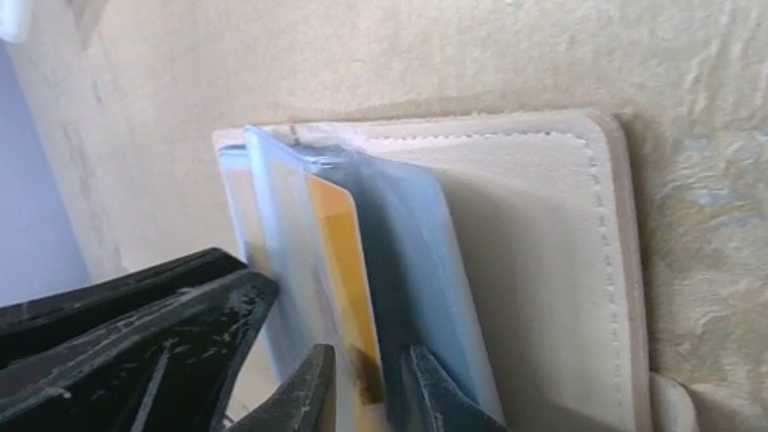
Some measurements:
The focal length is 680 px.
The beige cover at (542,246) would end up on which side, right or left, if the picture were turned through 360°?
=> right
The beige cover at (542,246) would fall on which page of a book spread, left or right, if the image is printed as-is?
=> right
